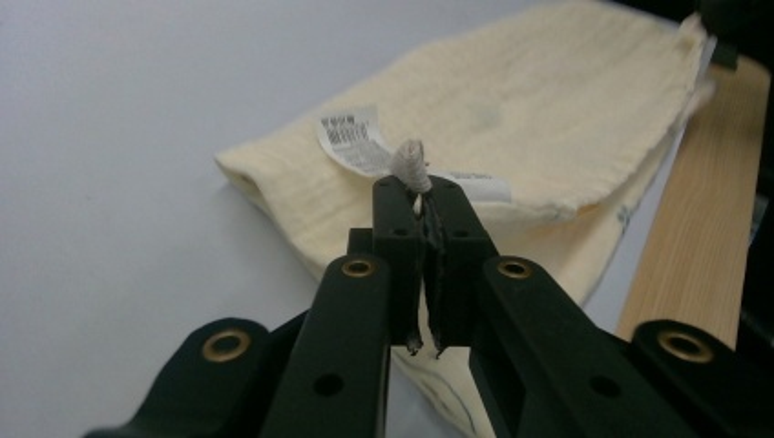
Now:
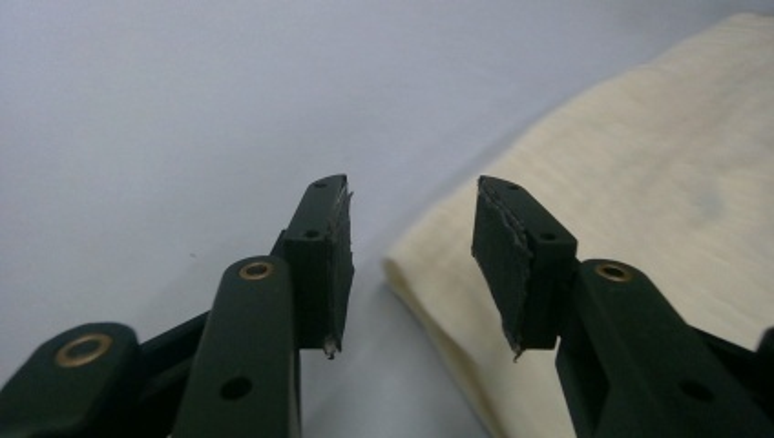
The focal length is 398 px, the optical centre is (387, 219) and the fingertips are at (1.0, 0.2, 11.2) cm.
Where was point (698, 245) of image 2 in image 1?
[477, 142]
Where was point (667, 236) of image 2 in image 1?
[452, 136]
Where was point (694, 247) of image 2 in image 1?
[474, 143]
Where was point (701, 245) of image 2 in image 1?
[480, 142]
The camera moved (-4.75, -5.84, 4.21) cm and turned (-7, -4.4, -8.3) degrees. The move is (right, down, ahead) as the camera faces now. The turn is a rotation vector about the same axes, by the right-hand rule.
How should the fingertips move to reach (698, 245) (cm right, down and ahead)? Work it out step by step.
In image 1: (477, 142)
Lens distortion: small
Without the rotation = (477, 142) rotated by (7, 4.4, 8.3) degrees = (527, 105)
Disparity in x = 527 − 698 = -171 px
Pixels from centre = 527 − 387 = 140 px
Depth = (focal length × move right − pixels from centre × move ahead) ÷ disparity = (398 × (-4.75) − 140 × 4.21) ÷ (-171) = (-1890.5 − 589.4) ÷ (-171) = -2479.9 ÷ (-171) = 14.5 cm
Right of the camera ≈ 11.5 cm
Down from the camera ≈ 1.0 cm
From the fingertips = (right, down, depth) − fingertips = (11.5, 1.0, 14.5) − (1.0, 0.2, 11.2) = (10.5, 0.8, 3.3) cm
Is that point where the fingertips would close? no
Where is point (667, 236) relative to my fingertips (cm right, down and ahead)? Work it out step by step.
In image 1: (452, 136)
Lens distortion: small
Without the rotation = (452, 136) rotated by (7, 4.4, 8.3) degrees = (502, 95)
Disparity in x = 502 − 667 = -165 px
Pixels from centre = 502 − 387 = 115 px
Depth = (focal length × move right − pixels from centre × move ahead) ÷ disparity = (398 × (-4.75) − 115 × 4.21) ÷ (-165) = (-1890.5 − 484.15) ÷ (-165) = -2374.65 ÷ (-165) = 14.4 cm
Right of the camera ≈ 10.3 cm
Down from the camera ≈ 0.6 cm
From the fingertips = (right, down, depth) − fingertips = (10.3, 0.6, 14.4) − (1.0, 0.2, 11.2) = (9.3, 0.4, 3.2) cm
Is that point where the fingertips would close? no
